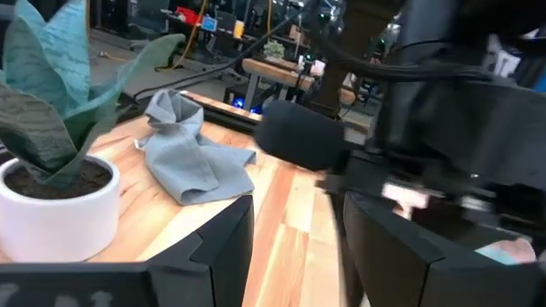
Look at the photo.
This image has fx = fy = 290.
**depth from camera for the point at (194, 195)
In cm, please. Digits only.**
41.5

**Which sits closer to the camera, the point at (260, 189) or the point at (71, 117), in this frame?**
point at (71, 117)

**What's the straight distance from the point at (177, 71) over to the point at (71, 117) (cm)? Digits only.**
372.0

**distance camera the point at (177, 71)
In cm, please. Digits only.**
365.3

